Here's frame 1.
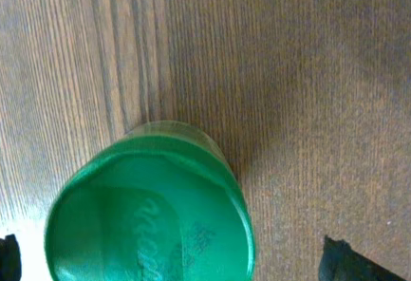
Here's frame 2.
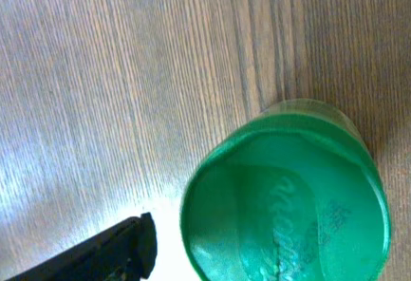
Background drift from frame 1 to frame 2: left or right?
Right.

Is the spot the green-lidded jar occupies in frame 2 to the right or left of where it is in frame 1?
Right.

